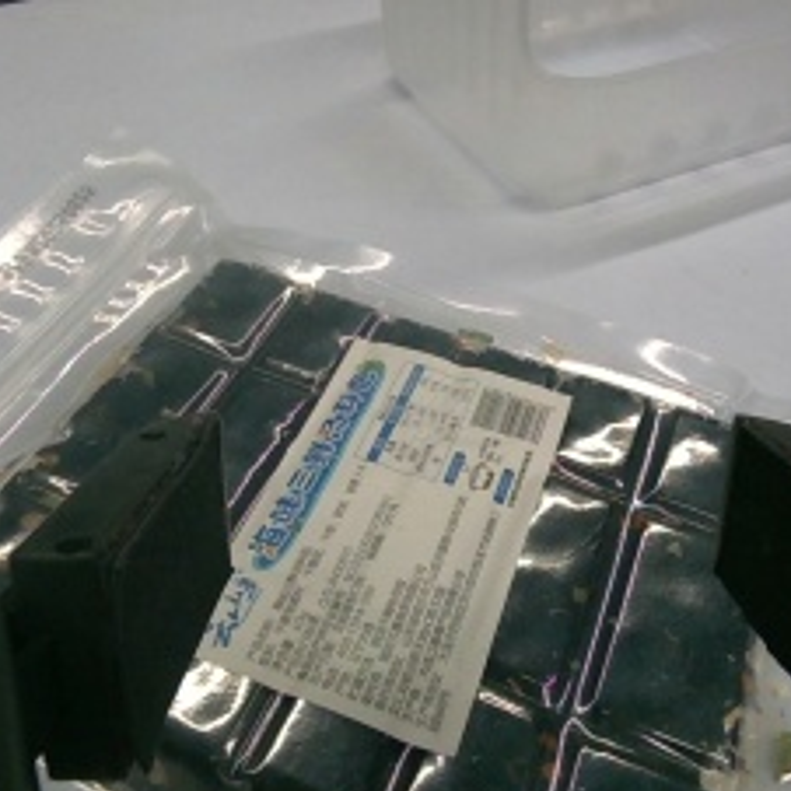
[request] width of the white printed label more than 3 centimeters? Return a boolean.
[reply] true
[request] where is the plastic packet @ (131,309) relative to the white printed label @ (379,540) in camera left/right, up/down, forward/back terms?
[reply] left 8.1 centimeters, then up 6.2 centimeters, then forward 7.3 centimeters
